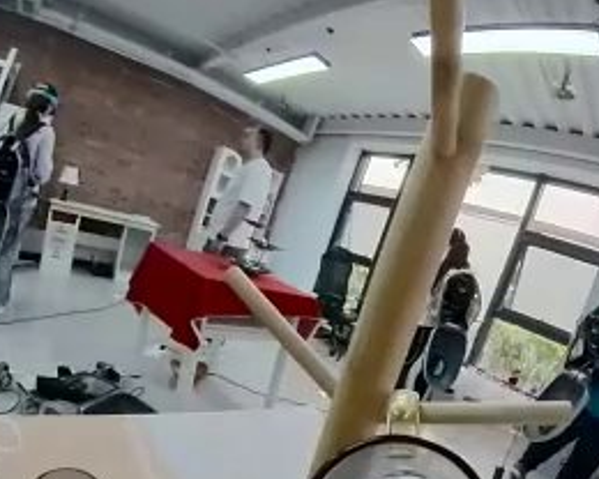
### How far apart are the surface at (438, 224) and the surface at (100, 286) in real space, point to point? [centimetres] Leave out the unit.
415.4

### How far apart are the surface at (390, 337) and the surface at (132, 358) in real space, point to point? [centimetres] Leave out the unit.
247.9

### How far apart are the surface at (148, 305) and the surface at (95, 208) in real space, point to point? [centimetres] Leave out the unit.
292.5

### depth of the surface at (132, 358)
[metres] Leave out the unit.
2.203

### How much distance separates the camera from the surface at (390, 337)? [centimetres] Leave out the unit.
10.9

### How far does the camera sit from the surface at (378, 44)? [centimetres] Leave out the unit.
305.9

